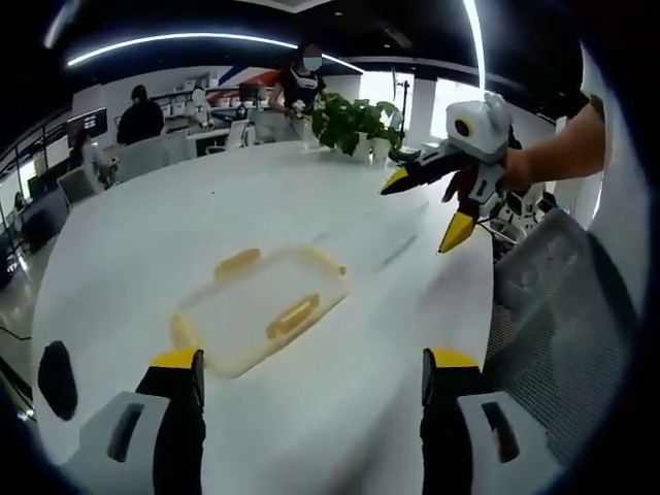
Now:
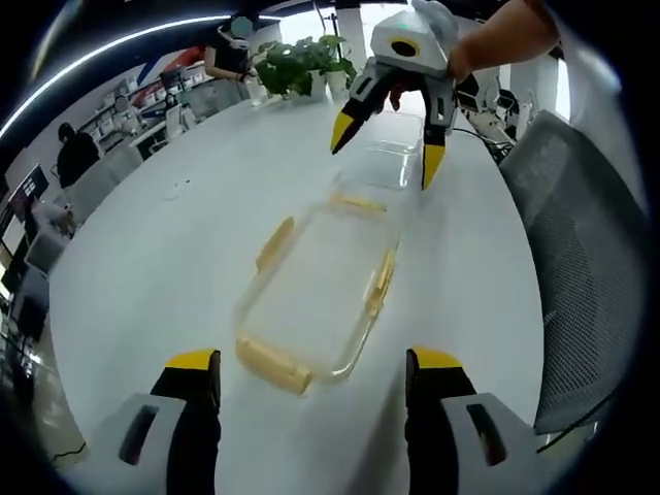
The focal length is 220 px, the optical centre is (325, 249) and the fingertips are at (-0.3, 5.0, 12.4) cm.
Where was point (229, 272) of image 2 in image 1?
[198, 272]
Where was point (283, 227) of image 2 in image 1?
[246, 253]
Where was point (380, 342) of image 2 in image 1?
[278, 366]
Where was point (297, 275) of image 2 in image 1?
[242, 294]
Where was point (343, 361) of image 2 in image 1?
[237, 367]
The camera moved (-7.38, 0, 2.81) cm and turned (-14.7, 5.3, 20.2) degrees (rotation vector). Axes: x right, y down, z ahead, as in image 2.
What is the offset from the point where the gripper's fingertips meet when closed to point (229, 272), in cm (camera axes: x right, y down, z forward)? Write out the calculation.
In image 1: (198, 272)
Lens distortion: too large to triangulate
Depth ≈ 22.0 cm
Right of the camera ≈ -10.3 cm
Down from the camera ≈ 2.5 cm
From the fingertips = (right, down, depth) - fingertips = (-10.3, 2.5, 22.0) - (-0.3, 5.0, 12.4) = (-10.0, -2.5, 9.6) cm
Would closing now pinch that exact spot? no
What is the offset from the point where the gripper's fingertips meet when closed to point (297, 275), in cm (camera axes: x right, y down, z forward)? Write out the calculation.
In image 1: (242, 294)
Lens distortion: small
Corrected for the turn = (242, 294) rotated by (14.7, -5.3, -20.2) degrees = (233, 268)
Disparity in x = 233 - 297 = -64 px
Pixels from centre = 233 - 325 = -92 px
Depth = (focal length * move right - pixels from centre * move ahead) / disparity = (220 * (-7.38) - (-92) * 2.81) / (-64) = (-1623.6 - (-258.52)) / (-64) = -1365.08 / (-64) = 21.3 cm
Right of the camera = (x - centre x) * depth / focal length = (297 - 325) * 21.3 / 220 = -2.7 cm
Down from the camera = (y - centre y) * depth / focal length = (275 - 249) * 21.3 / 220 = 2.5 cm
From the fingertips = (right, down, depth) - fingertips = (-2.7, 2.5, 21.3) - (-0.3, 5.0, 12.4) = (-2.4, -2.5, 8.9) cm
Would closing now pinch that exact spot? no
